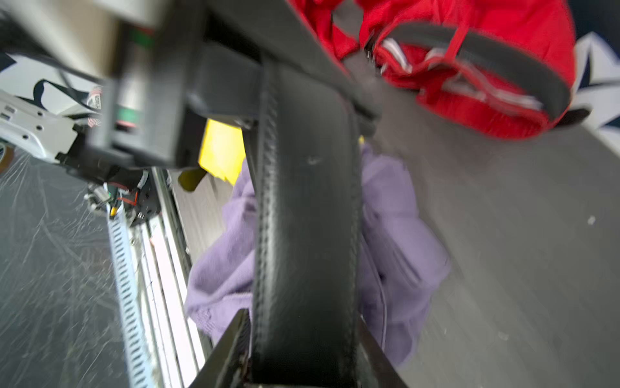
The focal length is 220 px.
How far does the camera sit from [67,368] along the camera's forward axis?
1.247ft

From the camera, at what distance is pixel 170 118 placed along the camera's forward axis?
72mm

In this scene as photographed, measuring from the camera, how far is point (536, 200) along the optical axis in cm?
33.4

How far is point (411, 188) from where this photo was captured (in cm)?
29.9

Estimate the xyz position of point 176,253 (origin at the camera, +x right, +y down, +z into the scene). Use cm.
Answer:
(-23.3, 10.4, 41.4)

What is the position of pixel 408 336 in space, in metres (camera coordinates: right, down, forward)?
(0.149, 0.179, 0.295)

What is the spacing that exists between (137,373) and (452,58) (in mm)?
650

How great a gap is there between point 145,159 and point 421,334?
0.380m

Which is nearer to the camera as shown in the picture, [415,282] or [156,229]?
[415,282]

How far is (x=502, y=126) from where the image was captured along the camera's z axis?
0.328 meters

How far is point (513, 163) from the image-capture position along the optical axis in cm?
35.6

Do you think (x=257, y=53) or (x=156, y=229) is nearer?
(x=257, y=53)

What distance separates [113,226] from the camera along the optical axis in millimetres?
455

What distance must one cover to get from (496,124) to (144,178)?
642mm

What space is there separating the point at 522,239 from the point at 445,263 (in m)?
0.152

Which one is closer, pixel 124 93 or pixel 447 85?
pixel 124 93

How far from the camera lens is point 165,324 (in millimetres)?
378
